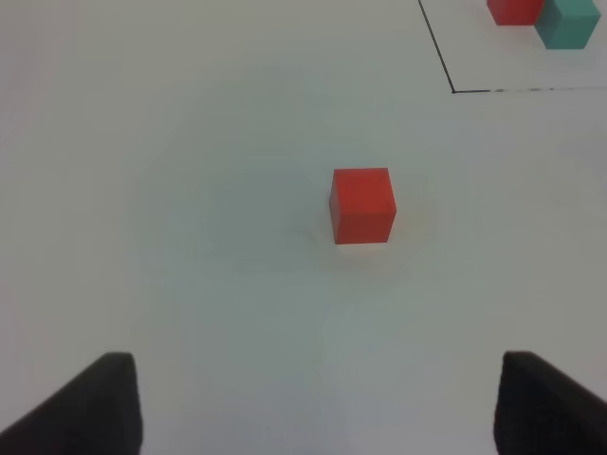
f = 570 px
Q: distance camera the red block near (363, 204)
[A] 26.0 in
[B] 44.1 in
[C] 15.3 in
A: C
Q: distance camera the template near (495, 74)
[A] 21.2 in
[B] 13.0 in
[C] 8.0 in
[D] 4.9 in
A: A
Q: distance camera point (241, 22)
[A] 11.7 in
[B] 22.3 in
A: B
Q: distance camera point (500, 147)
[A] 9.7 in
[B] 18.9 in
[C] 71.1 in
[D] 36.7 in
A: B
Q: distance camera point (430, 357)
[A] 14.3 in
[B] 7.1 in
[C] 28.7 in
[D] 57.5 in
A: A
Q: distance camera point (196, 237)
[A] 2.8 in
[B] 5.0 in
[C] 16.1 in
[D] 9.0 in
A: C
